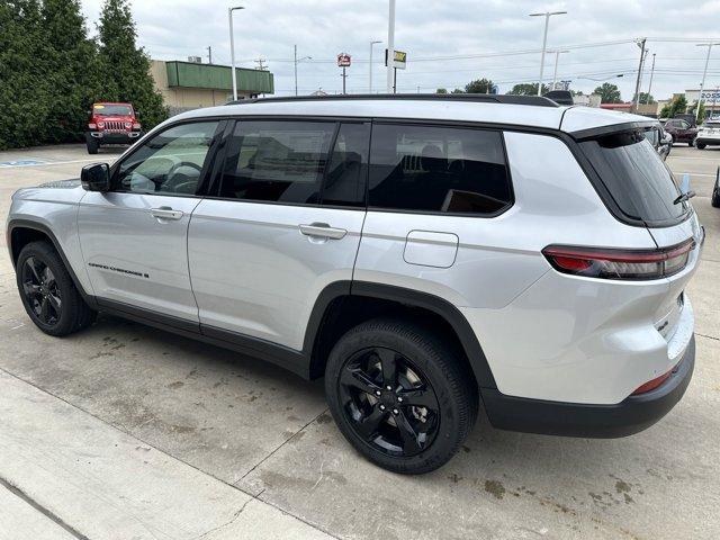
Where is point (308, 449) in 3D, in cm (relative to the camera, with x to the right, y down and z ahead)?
(-27, 94, 282)

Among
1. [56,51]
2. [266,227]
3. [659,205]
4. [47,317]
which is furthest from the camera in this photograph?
[56,51]

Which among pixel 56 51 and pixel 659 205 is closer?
pixel 659 205

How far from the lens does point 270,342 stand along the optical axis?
9.73 feet

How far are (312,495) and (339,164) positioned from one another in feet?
5.15

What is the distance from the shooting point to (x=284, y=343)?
291cm

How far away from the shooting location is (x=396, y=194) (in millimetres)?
2465

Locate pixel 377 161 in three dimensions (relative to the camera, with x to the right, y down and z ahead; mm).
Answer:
(83, -514, 2551)

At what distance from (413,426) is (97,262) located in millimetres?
2462

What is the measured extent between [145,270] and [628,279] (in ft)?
9.00

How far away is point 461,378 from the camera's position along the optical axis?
7.77 feet

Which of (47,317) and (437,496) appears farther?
(47,317)

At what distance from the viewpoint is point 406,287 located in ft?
7.67

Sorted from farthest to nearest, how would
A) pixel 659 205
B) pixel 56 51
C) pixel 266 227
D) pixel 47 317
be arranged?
pixel 56 51 > pixel 47 317 > pixel 266 227 > pixel 659 205

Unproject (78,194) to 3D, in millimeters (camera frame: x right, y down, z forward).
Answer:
(-1955, -527, 3736)

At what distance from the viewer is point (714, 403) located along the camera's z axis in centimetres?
328

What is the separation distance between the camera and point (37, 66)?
77.5 feet

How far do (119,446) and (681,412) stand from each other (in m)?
3.18

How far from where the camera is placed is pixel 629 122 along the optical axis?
7.63ft

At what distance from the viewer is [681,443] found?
2.88 m

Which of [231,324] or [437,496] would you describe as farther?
[231,324]

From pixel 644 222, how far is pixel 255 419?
2.23 m

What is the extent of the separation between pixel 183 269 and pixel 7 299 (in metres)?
2.94
